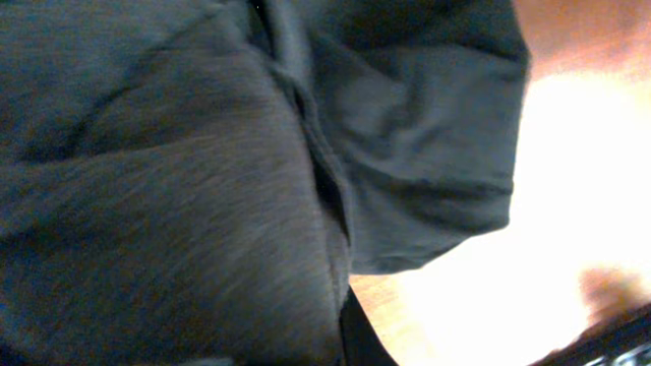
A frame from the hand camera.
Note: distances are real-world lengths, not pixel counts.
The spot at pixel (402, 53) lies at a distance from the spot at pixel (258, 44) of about 3.7 in.
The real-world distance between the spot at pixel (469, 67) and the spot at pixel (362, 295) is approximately 8.2 in.
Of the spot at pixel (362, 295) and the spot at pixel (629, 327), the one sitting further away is the spot at pixel (629, 327).
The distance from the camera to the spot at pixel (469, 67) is 9.1 in.
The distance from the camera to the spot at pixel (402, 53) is 8.8 in.
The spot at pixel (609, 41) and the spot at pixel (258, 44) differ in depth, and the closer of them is the spot at pixel (258, 44).
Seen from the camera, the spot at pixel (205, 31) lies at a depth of 7.8 in.
